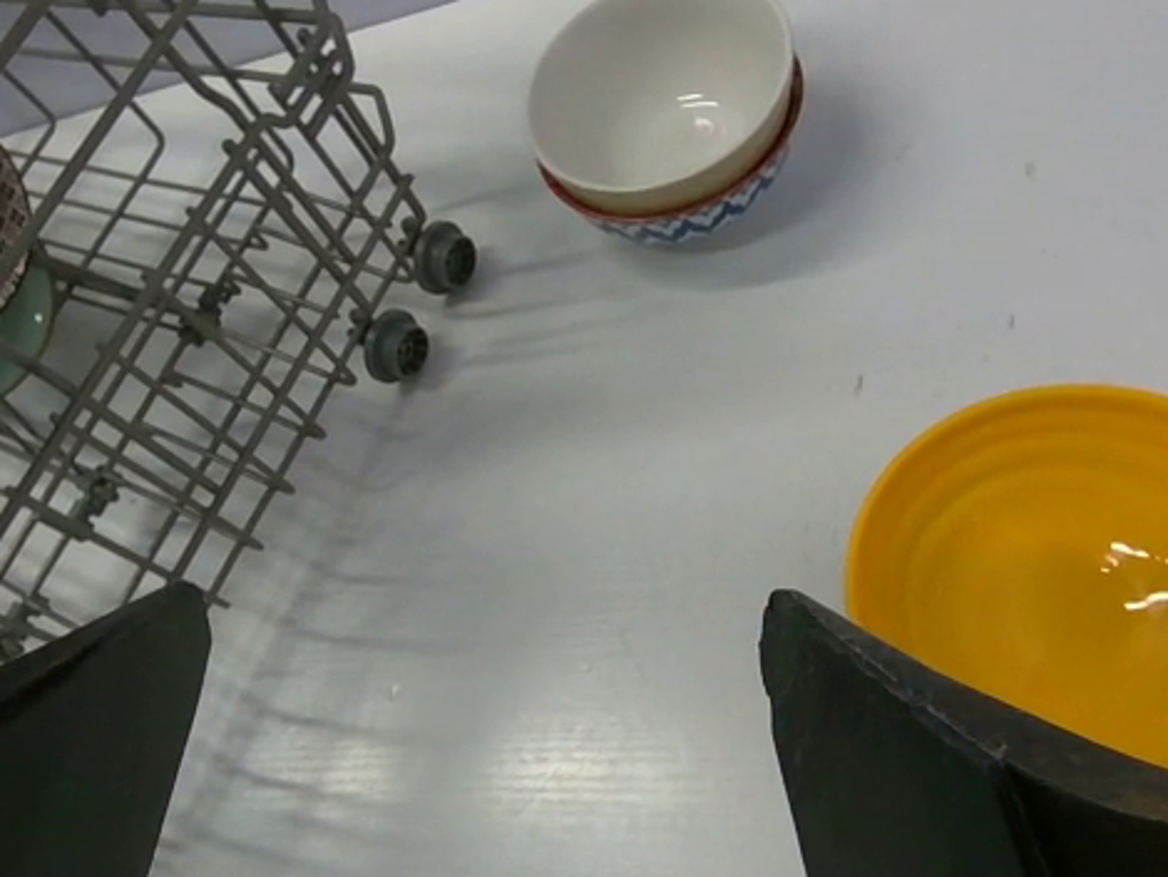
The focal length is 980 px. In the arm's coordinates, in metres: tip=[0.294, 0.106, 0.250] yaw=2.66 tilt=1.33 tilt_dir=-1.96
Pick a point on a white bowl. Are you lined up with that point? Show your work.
White bowl: at (664, 88)
Going straight down, the gripper lands at: (753, 807)
Gap right in the image ≈ -0.002 m
Gap up in the image ≈ 0.316 m
Image right, in the arm's axes = (cos(yaw), sin(yaw)) = (cos(2.66), sin(2.66)) = (-0.886, 0.463)
Image up, in the arm's axes = (-sin(yaw), cos(yaw)) = (-0.463, -0.886)
Move = gap right × image right + gap up × image up = -0.002 × (-0.886, 0.463) + 0.316 × (-0.463, -0.886) = (-0.145, -0.281) m
New position = tip + move = (0.294, 0.106) + (-0.145, -0.281) = (0.149, -0.175) m
Distance to move = √((-0.145)² + (-0.281)²) = 0.316 m
Lined up (within 0.02 m)? 0.316 ≥ 0.02, so no
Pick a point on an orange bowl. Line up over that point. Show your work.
Orange bowl: at (1077, 560)
Going straight down, the gripper lands at: (753, 807)
Gap right in the image ≈ 0.116 m
Gap up in the image ≈ 0.066 m
Image right, in the arm's axes = (cos(yaw), sin(yaw)) = (cos(2.66), sin(2.66)) = (-0.886, 0.463)
Image up, in the arm's axes = (-sin(yaw), cos(yaw)) = (-0.463, -0.886)
Move = gap right × image right + gap up × image up = 0.116 × (-0.886, 0.463) + 0.066 × (-0.463, -0.886) = (-0.133, -0.005) m
New position = tip + move = (0.294, 0.106) + (-0.133, -0.005) = (0.161, 0.101) m
Distance to move = √((-0.133)² + (-0.005)²) = 0.133 m
Lined up before moving (within 0.02 m)? 0.133 ≥ 0.02, so no
